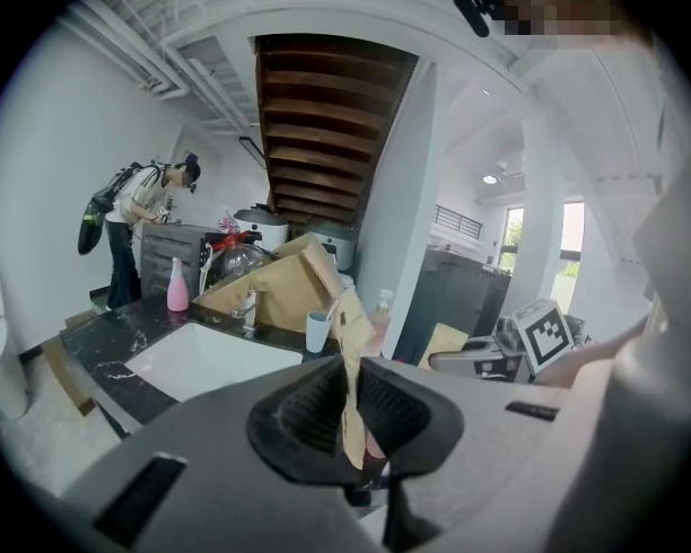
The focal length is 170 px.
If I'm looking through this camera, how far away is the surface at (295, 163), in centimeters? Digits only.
182.9

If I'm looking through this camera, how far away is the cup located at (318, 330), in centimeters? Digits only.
52.6

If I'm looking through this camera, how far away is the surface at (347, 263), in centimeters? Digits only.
169.1

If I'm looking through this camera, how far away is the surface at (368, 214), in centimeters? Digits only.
237.8

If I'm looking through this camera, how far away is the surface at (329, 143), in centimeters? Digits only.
152.0

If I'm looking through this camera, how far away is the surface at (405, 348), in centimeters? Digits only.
101.5

